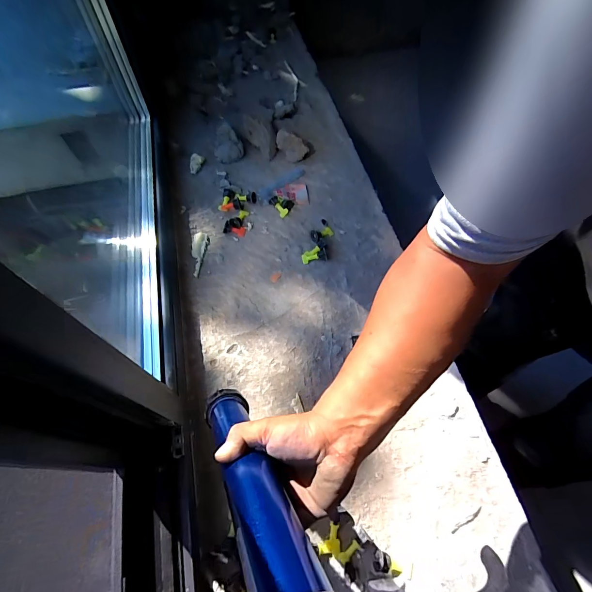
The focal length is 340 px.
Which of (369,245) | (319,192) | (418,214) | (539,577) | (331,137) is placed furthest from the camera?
(418,214)

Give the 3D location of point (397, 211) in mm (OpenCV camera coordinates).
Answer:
(526, -438, 1770)

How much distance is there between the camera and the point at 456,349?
1.222 feet

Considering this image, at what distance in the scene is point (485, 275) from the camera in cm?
36.0

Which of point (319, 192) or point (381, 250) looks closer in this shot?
point (381, 250)

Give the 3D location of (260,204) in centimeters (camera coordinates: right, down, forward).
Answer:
(-10.0, -25.8, 96.3)

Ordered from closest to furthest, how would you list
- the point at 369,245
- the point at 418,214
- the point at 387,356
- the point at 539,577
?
the point at 387,356, the point at 539,577, the point at 369,245, the point at 418,214

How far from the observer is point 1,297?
0.847ft

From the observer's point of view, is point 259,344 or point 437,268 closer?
point 437,268

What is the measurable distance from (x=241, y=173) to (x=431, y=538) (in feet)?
3.21

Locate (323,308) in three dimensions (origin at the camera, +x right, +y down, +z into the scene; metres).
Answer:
(0.066, 0.030, 0.804)

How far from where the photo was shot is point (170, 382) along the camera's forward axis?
0.65 meters

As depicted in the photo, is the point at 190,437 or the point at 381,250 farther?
the point at 381,250

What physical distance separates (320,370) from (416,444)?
0.770ft

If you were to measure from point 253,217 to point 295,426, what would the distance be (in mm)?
700

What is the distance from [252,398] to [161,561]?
0.953ft

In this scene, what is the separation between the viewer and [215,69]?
1299 mm

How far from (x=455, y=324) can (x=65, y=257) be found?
92.0cm

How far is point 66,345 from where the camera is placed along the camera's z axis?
326mm

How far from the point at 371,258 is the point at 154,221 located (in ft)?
1.93

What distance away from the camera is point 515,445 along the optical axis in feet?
2.75

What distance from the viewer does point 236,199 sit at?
95.1 cm

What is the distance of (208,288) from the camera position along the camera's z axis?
829 millimetres
